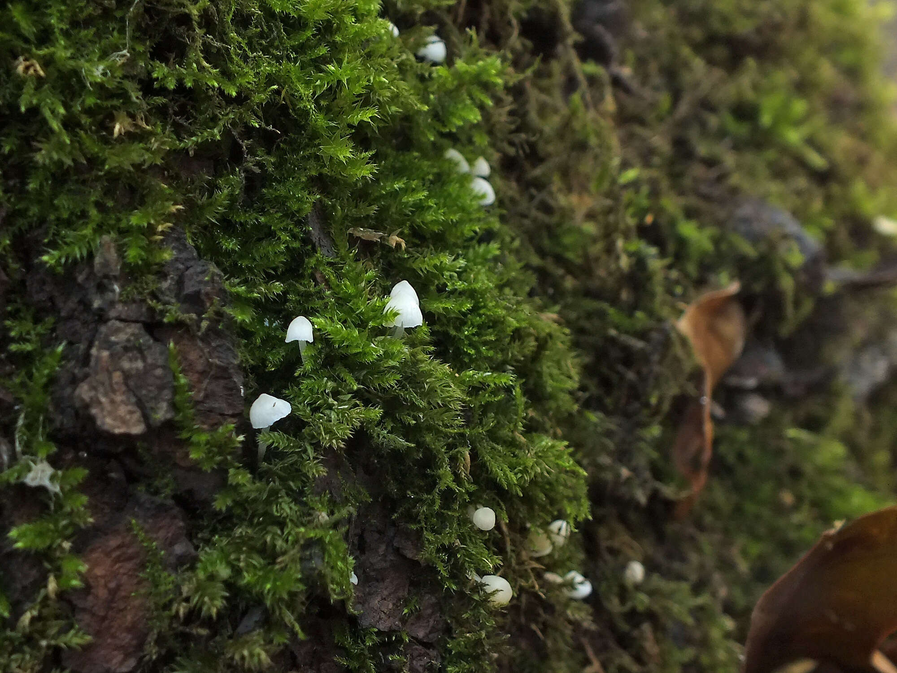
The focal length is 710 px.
> Work out how far the white fungal button on moss at pixel (403, 308) is from the camera's viewpoint.
11.5 centimetres
> How big is the cluster of small white mushrooms at pixel (474, 174) along its longest side?
1.3 centimetres
> Between the white fungal button on moss at pixel (403, 308) and the white mushroom at pixel (267, 414), what's the distance?
2.7 centimetres
